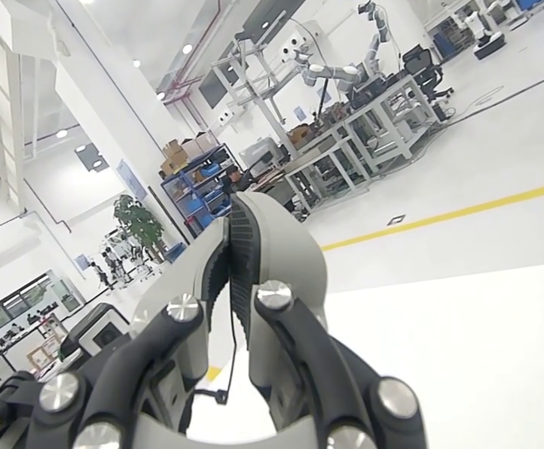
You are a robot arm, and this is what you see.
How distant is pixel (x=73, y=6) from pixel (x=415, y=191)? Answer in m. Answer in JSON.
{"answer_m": 6.66}

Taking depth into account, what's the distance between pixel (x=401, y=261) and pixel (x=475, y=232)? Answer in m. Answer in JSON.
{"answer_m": 0.41}

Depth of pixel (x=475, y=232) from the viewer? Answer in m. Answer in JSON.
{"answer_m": 2.05}

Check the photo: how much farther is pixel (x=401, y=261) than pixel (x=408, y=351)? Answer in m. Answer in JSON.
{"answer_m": 1.76}

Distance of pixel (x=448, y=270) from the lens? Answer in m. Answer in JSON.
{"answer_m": 1.88}

